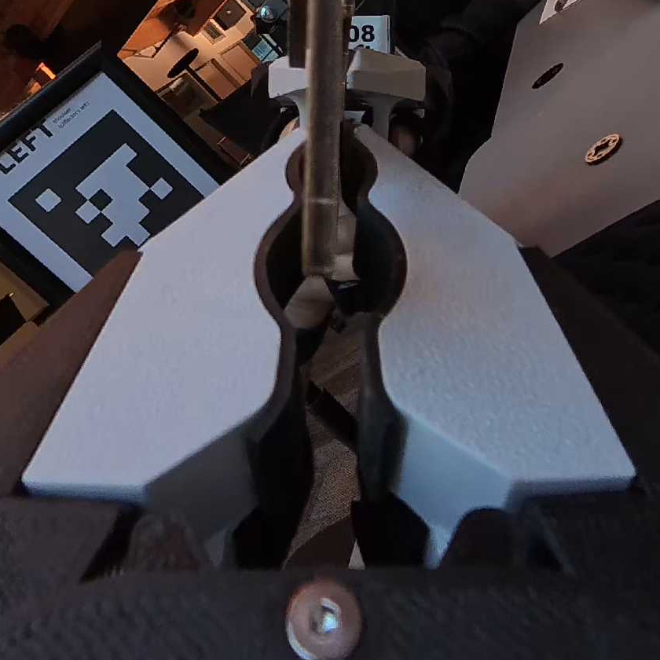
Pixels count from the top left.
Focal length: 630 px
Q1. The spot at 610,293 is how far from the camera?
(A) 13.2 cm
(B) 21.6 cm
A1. B

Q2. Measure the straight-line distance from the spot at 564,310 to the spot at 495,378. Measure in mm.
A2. 16 mm

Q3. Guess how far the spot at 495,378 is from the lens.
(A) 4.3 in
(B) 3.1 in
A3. B

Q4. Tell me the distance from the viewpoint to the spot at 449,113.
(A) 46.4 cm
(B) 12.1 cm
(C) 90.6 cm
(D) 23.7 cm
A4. C

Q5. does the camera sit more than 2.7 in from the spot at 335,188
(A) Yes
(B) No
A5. A

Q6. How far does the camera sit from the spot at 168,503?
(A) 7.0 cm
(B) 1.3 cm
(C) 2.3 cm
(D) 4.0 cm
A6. A

